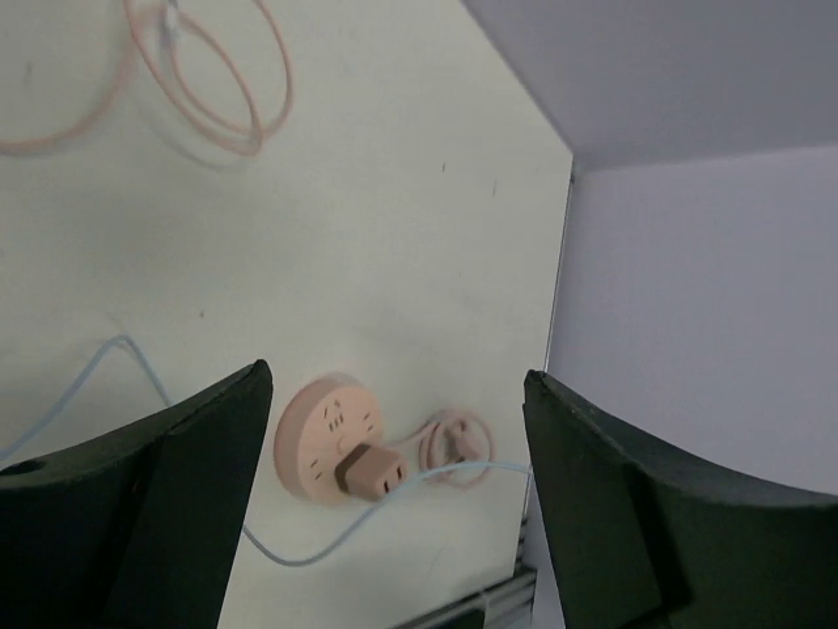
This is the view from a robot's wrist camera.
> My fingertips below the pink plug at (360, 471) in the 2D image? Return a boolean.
false
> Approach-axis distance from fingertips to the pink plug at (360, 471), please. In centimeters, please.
~8.7 cm
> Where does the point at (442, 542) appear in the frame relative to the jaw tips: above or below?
below
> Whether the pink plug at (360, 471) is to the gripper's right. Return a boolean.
false
